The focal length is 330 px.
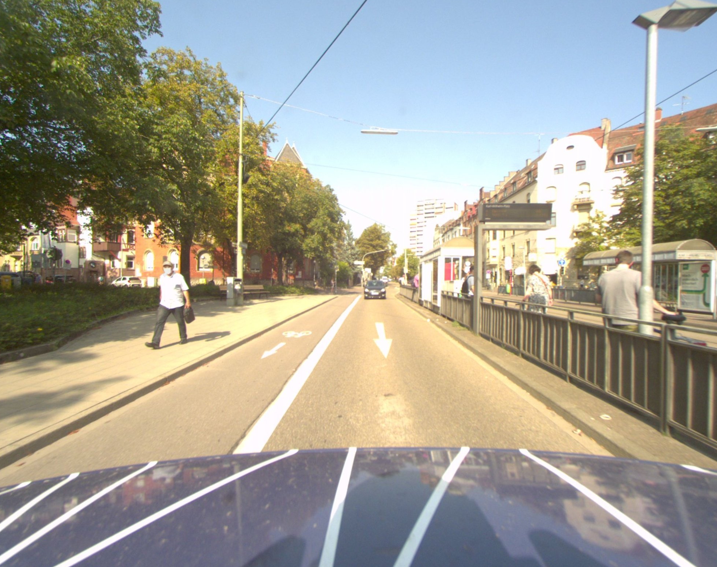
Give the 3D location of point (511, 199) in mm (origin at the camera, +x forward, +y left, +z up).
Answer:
(54494, -24877, 13738)

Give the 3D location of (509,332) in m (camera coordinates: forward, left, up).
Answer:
(6.28, -2.83, -0.91)

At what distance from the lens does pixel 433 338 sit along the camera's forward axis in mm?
9057

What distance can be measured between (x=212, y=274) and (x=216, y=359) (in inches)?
1429

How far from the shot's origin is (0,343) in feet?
16.9

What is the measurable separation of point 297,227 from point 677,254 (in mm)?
22119

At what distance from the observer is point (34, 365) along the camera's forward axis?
535 centimetres

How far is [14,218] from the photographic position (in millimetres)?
14182

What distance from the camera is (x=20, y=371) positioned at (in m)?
5.10

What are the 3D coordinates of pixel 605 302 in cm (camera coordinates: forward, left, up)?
(418, -306, -24)

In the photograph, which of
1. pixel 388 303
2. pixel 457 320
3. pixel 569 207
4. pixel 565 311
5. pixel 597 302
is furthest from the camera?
pixel 569 207

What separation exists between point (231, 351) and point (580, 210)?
48.5 metres

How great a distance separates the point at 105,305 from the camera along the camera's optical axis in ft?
32.4

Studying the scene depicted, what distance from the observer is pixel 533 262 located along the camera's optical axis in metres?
46.8

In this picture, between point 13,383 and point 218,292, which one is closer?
point 13,383

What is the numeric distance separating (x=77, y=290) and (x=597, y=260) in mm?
23274

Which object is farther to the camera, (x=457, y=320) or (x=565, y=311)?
(x=565, y=311)

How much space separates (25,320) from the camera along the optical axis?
236 inches

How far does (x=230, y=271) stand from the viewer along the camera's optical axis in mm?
41274

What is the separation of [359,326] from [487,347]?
4.84 m

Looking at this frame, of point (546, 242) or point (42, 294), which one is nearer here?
point (42, 294)

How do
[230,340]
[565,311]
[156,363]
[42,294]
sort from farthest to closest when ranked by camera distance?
1. [565,311]
2. [42,294]
3. [230,340]
4. [156,363]

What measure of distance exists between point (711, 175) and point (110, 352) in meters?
32.7
